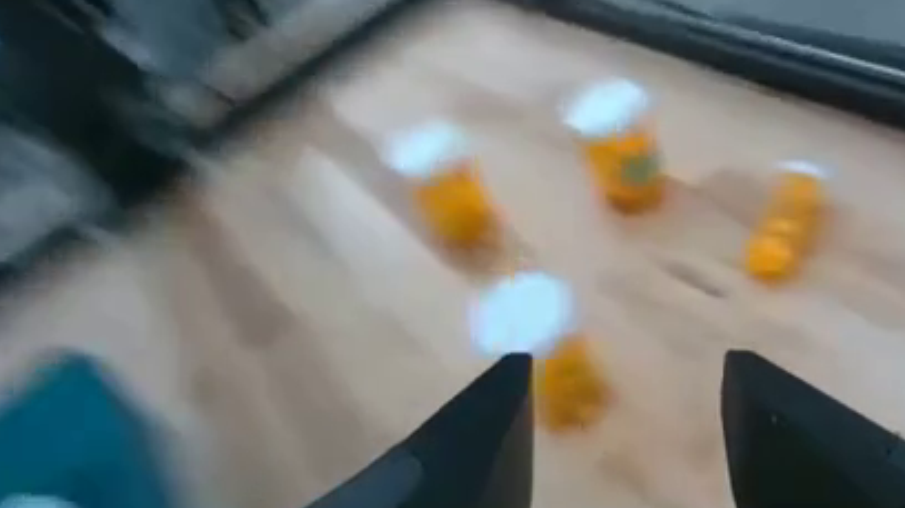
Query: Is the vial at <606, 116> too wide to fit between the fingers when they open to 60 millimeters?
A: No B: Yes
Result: A
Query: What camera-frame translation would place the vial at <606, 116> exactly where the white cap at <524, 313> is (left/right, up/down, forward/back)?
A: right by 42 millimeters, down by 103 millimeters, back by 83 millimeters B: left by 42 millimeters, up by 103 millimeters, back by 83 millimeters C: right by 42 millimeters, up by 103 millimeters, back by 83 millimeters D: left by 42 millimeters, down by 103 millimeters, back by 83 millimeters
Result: D
